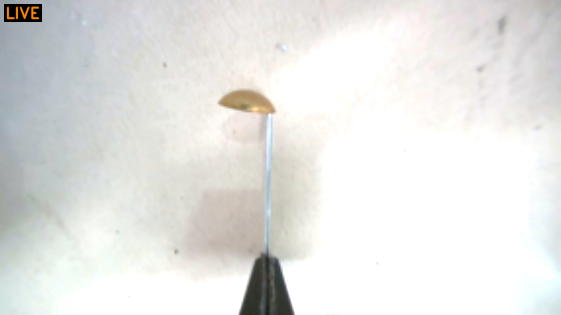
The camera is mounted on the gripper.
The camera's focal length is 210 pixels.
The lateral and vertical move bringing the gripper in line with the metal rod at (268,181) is 0.1 cm to the right and 3.5 cm up.
